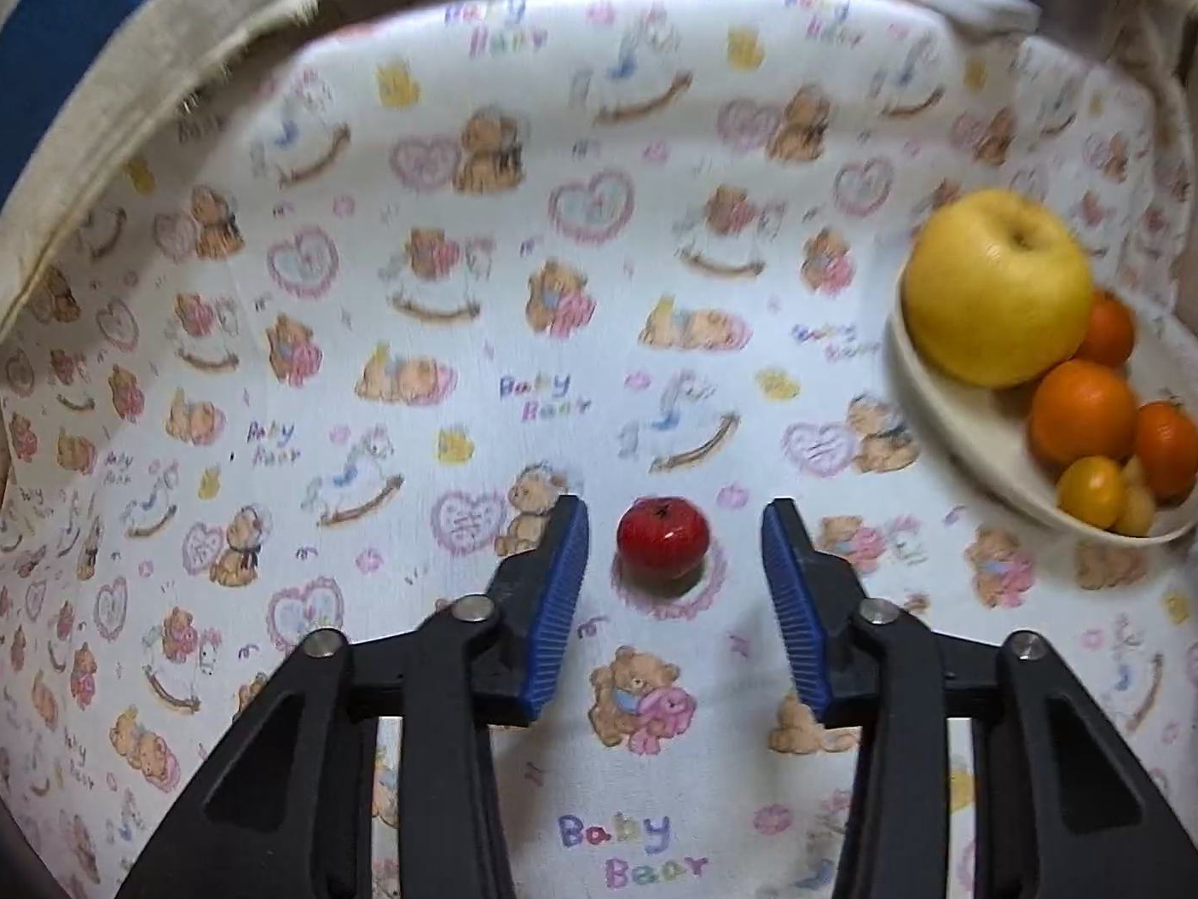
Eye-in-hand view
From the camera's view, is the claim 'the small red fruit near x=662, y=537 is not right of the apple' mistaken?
no
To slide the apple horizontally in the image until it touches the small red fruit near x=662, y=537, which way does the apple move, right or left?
left
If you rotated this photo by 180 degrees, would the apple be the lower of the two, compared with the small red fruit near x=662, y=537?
yes
